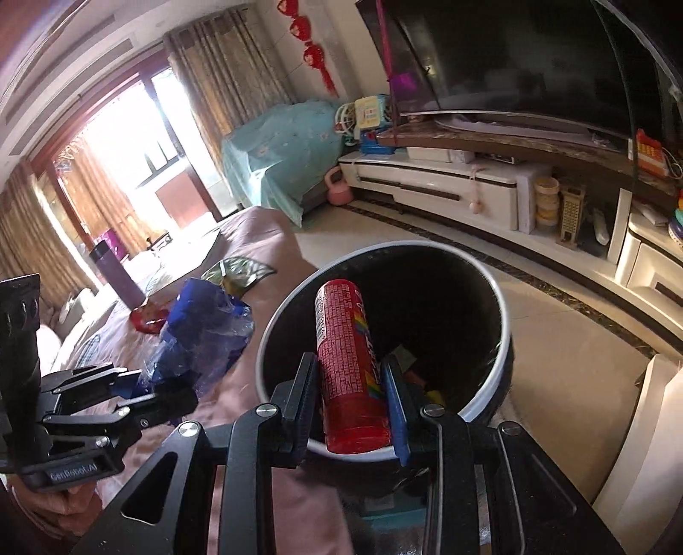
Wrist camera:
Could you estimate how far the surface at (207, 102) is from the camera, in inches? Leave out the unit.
63.0
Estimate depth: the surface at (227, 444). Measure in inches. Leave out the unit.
2.5
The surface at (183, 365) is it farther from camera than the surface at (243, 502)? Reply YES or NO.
YES.
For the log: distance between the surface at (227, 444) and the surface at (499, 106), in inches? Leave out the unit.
43.9
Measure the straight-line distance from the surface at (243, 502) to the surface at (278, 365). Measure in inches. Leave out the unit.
7.0
